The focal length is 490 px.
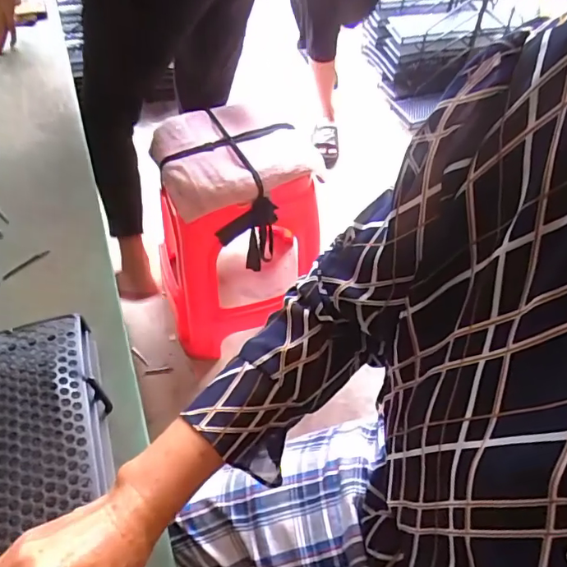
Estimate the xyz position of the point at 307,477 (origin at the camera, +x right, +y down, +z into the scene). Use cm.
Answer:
(2.5, 20.0, 50.9)

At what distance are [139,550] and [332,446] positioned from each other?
0.253m

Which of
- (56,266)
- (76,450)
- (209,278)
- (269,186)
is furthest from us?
(209,278)

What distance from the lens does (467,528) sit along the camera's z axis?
285mm

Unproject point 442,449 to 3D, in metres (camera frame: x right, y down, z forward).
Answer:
(0.098, 0.102, 0.303)

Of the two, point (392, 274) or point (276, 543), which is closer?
point (392, 274)

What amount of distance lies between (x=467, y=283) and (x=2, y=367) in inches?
16.36

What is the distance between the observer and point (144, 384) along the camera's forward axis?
120.4cm

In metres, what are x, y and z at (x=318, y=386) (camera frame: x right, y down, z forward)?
(0.028, 0.082, 0.390)

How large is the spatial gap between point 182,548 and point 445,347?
0.362 m

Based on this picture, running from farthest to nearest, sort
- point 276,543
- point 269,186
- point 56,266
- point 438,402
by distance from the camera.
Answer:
1. point 269,186
2. point 56,266
3. point 276,543
4. point 438,402

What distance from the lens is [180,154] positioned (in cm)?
104.0

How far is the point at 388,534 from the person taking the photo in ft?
1.357

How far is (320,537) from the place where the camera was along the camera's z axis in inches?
18.45

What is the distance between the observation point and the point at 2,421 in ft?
1.391

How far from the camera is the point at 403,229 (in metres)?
0.309

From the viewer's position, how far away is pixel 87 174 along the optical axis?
0.794m

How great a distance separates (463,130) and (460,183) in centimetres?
2.9

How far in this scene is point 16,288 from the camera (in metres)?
0.628

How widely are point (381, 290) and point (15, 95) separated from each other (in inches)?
35.36

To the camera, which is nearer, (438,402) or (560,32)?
(560,32)

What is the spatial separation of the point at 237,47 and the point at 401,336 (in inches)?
42.69
